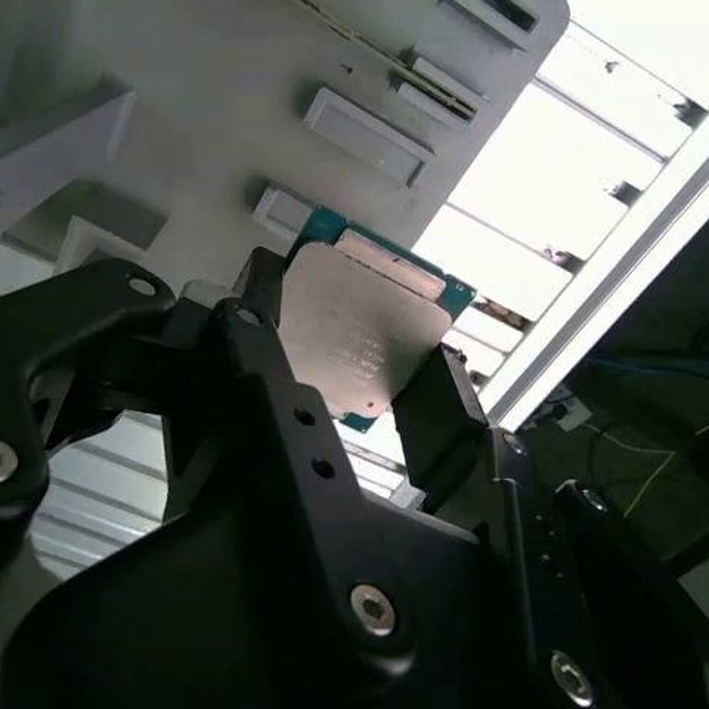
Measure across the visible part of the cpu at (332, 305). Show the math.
True span: about 4.3 cm
Edges: (284, 273), (420, 364)
Apparent span = sqrt((420 - 284)^2 + (364 - 273)^2) = 164 px
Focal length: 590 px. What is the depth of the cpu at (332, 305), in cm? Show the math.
Depth = focal length * true span / apparent span = 590 * 4.3 / 164 = 15.5 cm
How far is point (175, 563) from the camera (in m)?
0.067
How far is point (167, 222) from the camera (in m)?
0.279
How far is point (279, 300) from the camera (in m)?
0.130
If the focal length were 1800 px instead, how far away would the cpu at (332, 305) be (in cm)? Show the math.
Depth = focal length * true span / apparent span = 1800 * 4.3 / 164 = 47.2 cm
